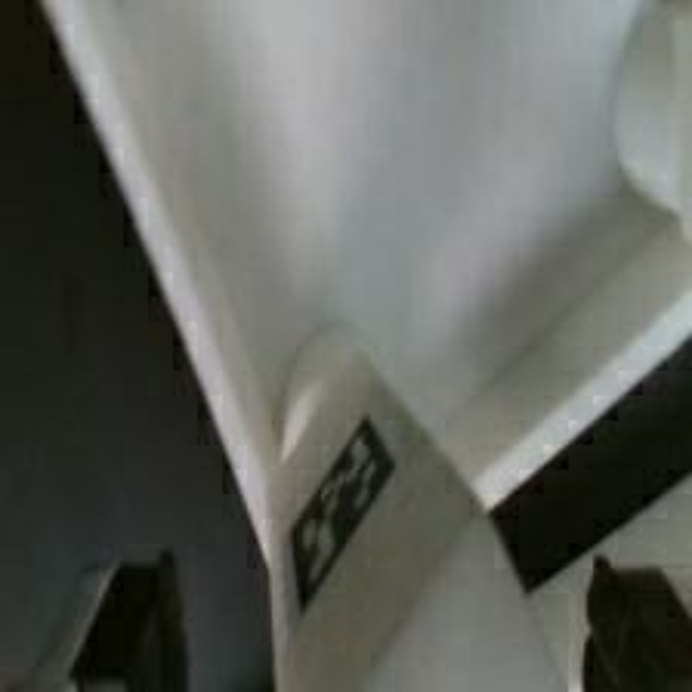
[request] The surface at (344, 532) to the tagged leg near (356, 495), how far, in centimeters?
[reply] Roughly 0.5 centimeters
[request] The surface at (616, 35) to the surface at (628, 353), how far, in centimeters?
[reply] Roughly 5.5 centimeters
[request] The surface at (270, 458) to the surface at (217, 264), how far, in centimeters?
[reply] Roughly 3.7 centimeters
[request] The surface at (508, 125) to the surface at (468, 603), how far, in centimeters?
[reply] Roughly 10.8 centimeters
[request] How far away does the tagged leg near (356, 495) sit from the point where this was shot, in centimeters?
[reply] Roughly 8.8 centimeters
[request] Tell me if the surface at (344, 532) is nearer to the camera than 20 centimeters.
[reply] Yes
